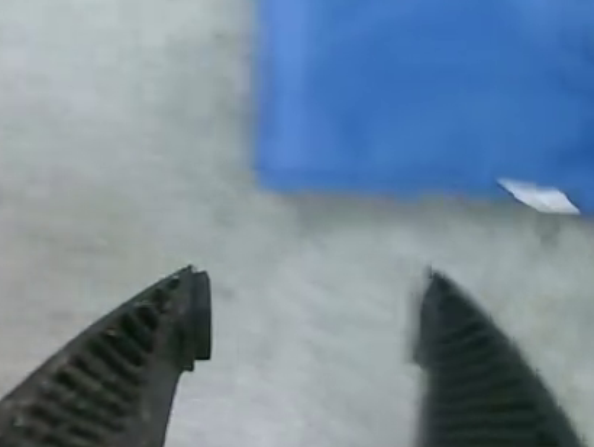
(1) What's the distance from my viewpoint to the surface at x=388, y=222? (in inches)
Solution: The depth is 9.9 in.
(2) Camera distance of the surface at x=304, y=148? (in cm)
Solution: It's about 21.4 cm away.
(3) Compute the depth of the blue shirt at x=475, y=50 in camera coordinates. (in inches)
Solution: It's about 8.9 in away.
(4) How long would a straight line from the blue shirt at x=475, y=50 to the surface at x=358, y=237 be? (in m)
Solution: Roughly 0.078 m.
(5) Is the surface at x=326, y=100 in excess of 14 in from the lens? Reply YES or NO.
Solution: NO
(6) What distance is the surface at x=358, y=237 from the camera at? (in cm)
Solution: 25.2 cm, roughly.
